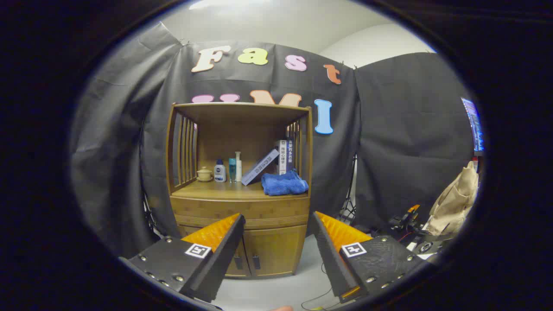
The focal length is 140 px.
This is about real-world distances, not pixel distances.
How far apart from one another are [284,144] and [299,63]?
2.636 ft

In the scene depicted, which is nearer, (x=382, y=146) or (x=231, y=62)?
(x=231, y=62)

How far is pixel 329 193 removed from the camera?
1086mm

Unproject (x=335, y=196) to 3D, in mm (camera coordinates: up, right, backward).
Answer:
(-350, 480, -1127)

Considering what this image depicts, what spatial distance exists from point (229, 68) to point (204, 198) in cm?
92.1

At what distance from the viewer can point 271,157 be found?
0.69m

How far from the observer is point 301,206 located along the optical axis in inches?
20.92

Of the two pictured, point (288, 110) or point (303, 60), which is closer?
point (288, 110)

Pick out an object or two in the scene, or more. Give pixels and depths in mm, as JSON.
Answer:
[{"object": "small pot", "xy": [204, 174], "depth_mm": 676}, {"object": "countertop", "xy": [224, 191], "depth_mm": 560}, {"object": "drawer", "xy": [253, 210], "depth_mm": 489}, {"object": "blue cloth", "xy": [284, 183], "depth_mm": 528}]

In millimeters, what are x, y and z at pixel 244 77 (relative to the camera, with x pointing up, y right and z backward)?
(623, -233, -752)

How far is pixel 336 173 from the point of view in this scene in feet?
3.45

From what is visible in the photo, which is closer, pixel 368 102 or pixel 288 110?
pixel 288 110

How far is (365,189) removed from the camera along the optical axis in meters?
1.05

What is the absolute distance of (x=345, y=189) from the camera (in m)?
1.15

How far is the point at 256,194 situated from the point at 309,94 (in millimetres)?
834

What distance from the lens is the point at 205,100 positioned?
718 millimetres

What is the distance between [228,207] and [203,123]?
1.901ft

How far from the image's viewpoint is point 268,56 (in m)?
0.77
